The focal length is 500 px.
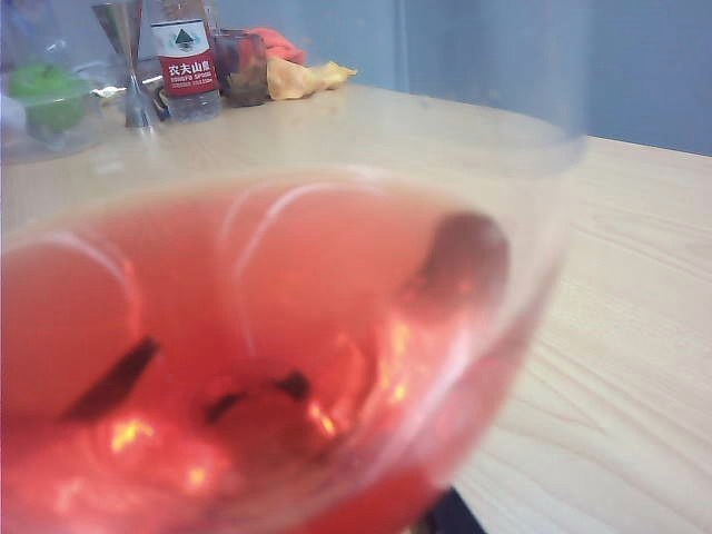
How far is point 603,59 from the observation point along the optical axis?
22.93 inches

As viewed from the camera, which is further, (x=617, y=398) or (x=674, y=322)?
(x=674, y=322)

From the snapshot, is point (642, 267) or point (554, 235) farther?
point (554, 235)

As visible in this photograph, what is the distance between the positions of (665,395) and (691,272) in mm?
119

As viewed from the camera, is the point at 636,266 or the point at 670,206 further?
the point at 670,206

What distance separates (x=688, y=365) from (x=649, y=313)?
0.143 ft

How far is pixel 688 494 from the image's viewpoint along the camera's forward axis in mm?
173

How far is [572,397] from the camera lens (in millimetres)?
219

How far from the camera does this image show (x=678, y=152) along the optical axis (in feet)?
1.627

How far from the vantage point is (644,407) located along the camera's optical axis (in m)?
0.211

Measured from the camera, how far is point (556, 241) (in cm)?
35.1

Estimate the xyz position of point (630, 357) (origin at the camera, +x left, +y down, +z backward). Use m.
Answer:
(-0.126, 0.043, -0.238)

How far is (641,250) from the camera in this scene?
32.9 cm

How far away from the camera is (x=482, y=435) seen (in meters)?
0.205

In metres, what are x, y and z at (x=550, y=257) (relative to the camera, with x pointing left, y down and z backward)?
(-0.123, -0.005, -0.332)

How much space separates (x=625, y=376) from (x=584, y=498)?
73 mm

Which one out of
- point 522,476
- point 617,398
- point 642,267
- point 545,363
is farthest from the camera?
point 642,267

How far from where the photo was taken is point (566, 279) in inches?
12.00

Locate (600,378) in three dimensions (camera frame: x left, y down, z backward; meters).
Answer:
(-0.107, 0.051, -0.228)

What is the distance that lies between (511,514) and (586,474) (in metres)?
0.034

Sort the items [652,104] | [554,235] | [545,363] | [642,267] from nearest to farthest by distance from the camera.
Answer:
[545,363] → [642,267] → [554,235] → [652,104]

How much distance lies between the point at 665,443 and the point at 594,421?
2.5 centimetres

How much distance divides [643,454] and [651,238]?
19.8 cm
